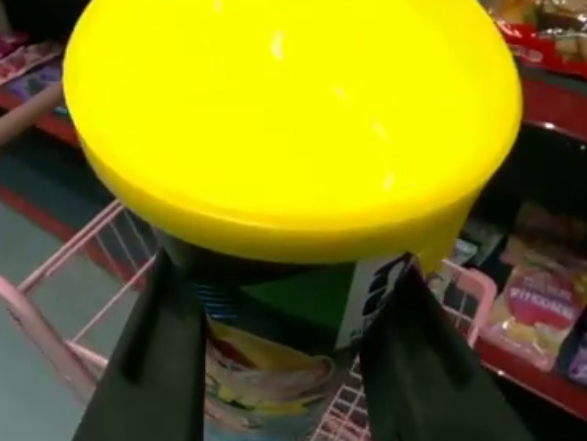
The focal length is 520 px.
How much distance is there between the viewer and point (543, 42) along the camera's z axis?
0.592 metres

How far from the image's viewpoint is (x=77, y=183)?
159.7 cm

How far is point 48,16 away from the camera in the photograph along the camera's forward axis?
1443mm

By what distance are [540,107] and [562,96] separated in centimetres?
2.2

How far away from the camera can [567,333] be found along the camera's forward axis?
2.691ft

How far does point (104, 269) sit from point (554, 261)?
1140mm

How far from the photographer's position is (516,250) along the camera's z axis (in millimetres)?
945

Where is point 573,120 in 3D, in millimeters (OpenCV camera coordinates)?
(286, -102, 575)

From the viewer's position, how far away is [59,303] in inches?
55.47

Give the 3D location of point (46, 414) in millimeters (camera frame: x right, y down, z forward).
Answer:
(-598, 471, 1178)

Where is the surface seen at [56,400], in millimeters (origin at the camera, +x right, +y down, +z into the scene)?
(-583, 442, 1199)

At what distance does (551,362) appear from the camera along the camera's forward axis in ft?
2.627

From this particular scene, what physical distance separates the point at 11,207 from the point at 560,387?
156.9 centimetres

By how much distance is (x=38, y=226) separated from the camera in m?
1.557

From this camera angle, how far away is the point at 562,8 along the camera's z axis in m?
0.588

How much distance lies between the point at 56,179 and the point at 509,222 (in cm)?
132.3

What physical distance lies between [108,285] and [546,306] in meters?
1.095

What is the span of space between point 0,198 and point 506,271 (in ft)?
4.985
